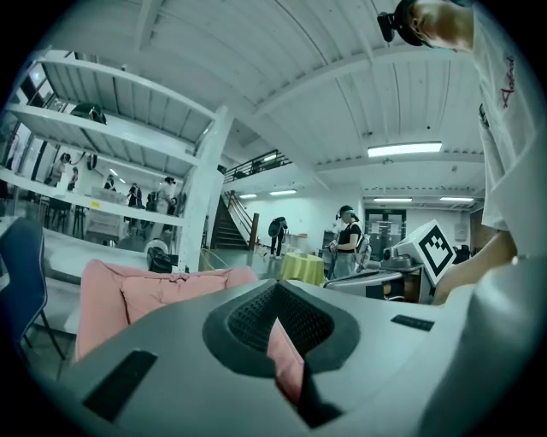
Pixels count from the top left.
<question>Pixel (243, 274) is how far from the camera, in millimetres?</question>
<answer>545 millimetres</answer>
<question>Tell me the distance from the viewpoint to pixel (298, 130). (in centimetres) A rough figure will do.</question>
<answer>209 centimetres</answer>
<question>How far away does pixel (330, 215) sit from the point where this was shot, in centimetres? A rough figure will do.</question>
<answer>378 centimetres</answer>
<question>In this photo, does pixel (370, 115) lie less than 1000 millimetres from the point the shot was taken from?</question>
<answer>no</answer>
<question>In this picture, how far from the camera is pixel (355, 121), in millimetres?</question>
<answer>1559 millimetres</answer>
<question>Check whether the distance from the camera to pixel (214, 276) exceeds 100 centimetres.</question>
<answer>no</answer>
